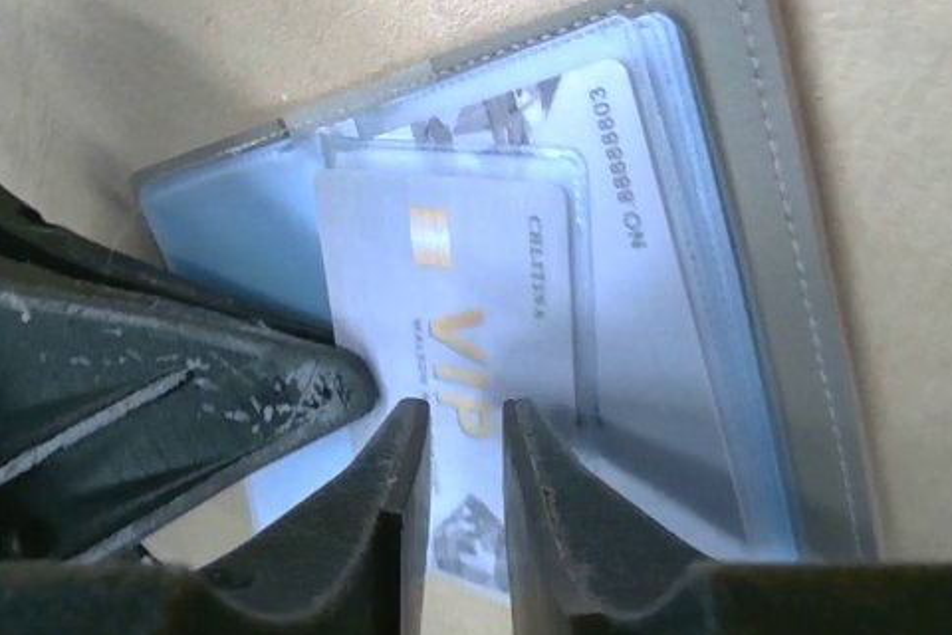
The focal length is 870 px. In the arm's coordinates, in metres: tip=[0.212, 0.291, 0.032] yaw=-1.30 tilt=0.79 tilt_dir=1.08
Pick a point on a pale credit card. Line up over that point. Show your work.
Pale credit card: at (471, 302)
Spot straight below the gripper: (501, 390)
Gap right in the picture ≈ -0.007 m
Gap up in the picture ≈ 0.015 m
Picture right, in the arm's axes = (cos(yaw), sin(yaw)) = (cos(-1.30), sin(-1.30)) = (0.267, -0.964)
Picture up, in the arm's axes = (-sin(yaw), cos(yaw)) = (0.964, 0.267)
Move = gap right · picture right + gap up · picture up = -0.007 · (0.267, -0.964) + 0.015 · (0.964, 0.267) = (0.013, 0.011) m
Goal = tip + move = (0.212, 0.291) + (0.013, 0.011) = (0.225, 0.302) m
Distance to move = √(0.013² + 0.011²) = 0.017 m
Lined up to begin with (within 0.02 m)? 0.017 < 0.02, so yes
